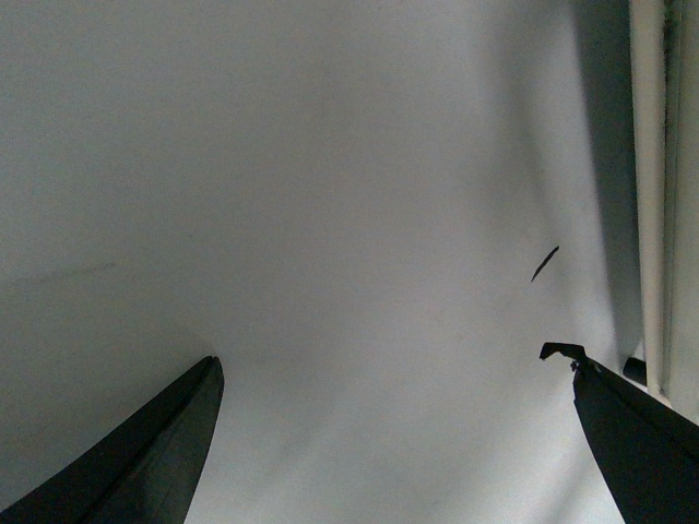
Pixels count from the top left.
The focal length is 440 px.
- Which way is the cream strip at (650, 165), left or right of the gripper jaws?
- Right
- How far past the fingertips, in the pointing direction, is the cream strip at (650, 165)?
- 7.1cm
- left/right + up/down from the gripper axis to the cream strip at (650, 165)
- 9.6cm to the right and 2.5cm up
